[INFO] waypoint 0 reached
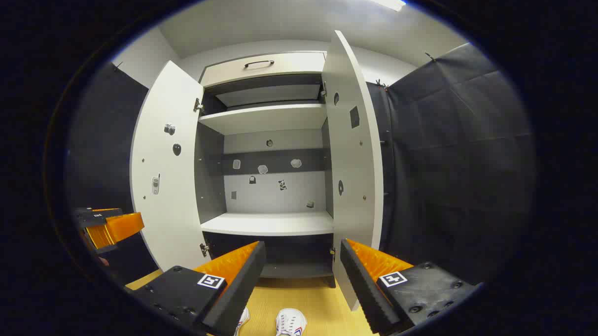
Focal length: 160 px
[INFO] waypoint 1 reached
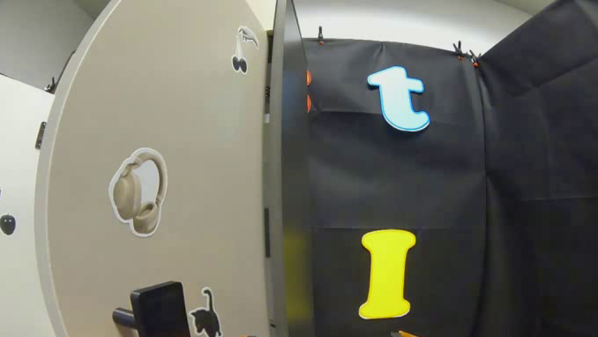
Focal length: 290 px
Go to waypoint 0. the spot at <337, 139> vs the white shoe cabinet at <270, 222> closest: spot at <337, 139>
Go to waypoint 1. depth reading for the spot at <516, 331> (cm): 47.0
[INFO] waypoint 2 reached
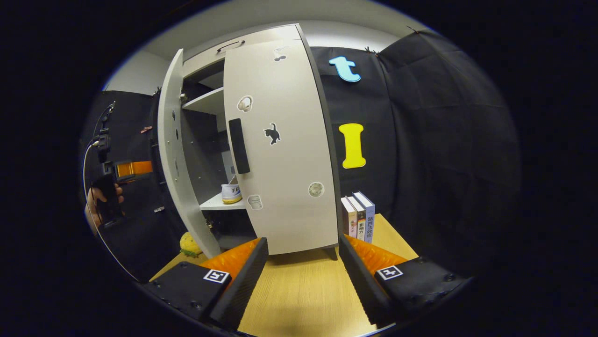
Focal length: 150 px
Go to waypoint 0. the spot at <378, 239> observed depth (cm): 18.5
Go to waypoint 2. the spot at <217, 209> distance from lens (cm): 45.3
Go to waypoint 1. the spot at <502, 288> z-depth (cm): 58.2
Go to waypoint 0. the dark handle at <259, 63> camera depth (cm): 45.6
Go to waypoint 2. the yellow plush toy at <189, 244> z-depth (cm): 52.1
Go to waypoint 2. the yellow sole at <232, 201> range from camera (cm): 45.9
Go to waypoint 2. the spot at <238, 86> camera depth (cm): 32.7
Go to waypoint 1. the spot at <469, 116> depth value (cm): 82.9
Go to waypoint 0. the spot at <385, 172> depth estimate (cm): 95.4
